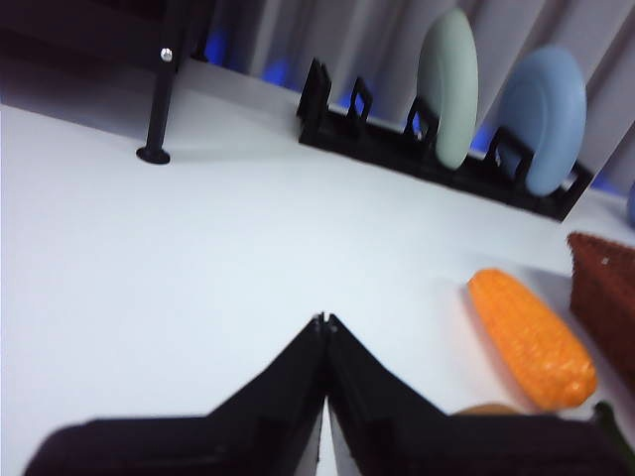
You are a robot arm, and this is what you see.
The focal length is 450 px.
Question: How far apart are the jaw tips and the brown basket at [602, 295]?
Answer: Distance is 34.8cm.

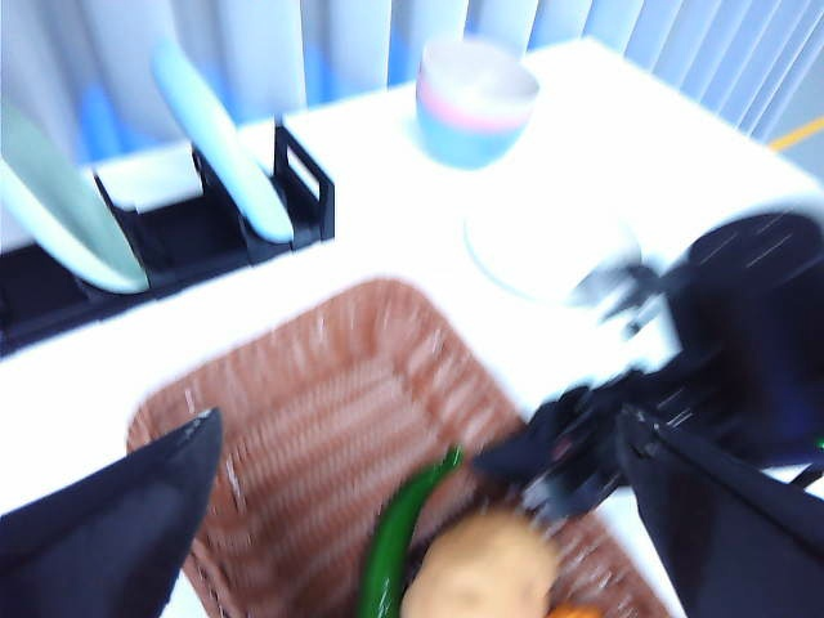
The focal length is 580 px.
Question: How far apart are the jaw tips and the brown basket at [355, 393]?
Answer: Distance is 37.9cm.

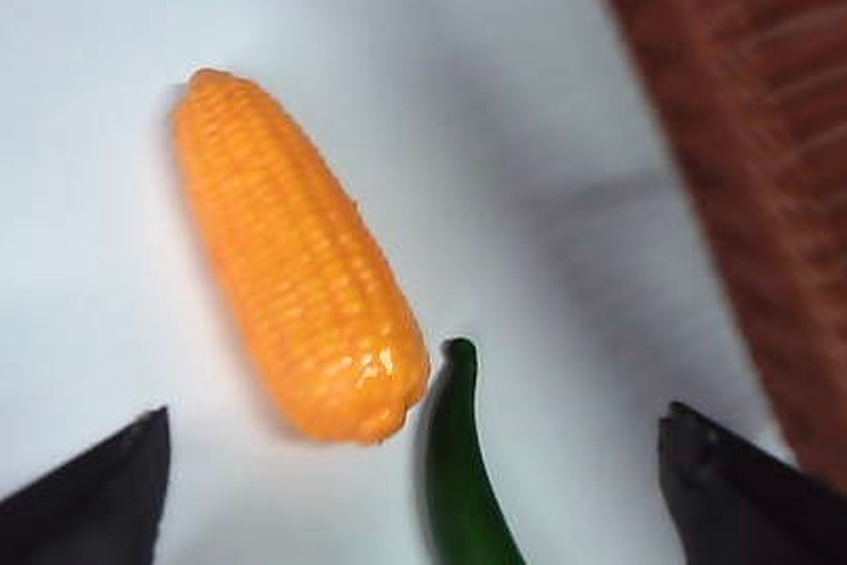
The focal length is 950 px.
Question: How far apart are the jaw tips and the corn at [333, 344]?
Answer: Distance is 13.8cm.

